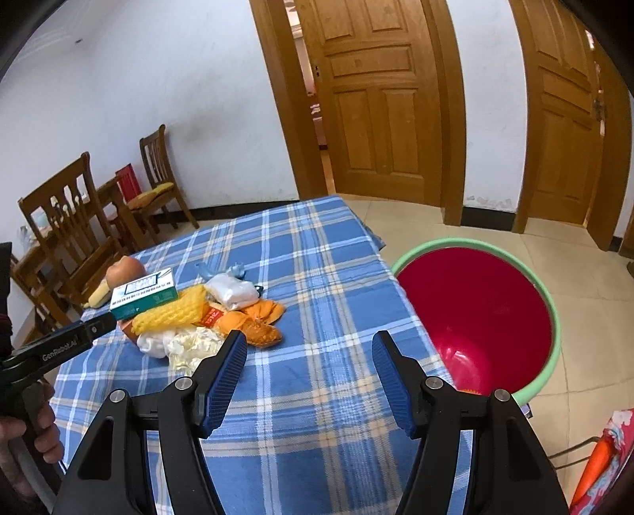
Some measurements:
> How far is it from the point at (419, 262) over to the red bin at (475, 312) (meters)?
approximately 0.155 metres
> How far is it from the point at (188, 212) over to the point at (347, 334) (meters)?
approximately 1.926 metres
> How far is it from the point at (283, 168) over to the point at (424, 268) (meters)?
approximately 1.293 metres
